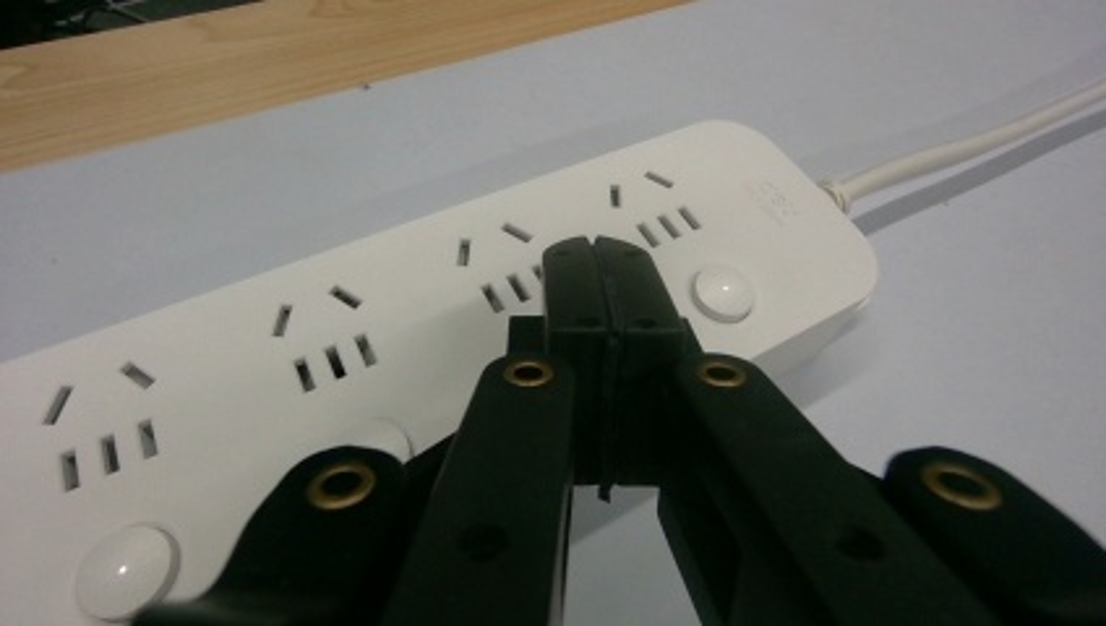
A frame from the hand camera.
Q1. If this photo were printed and then turned round through a half circle, which side would the round button near [723, 293] be on, left or right?
A1. left

Q2. Suppose the image is cut down the middle and the two halves trade places. Would the round button near [723, 293] then sit in the right-hand half?
A2. no

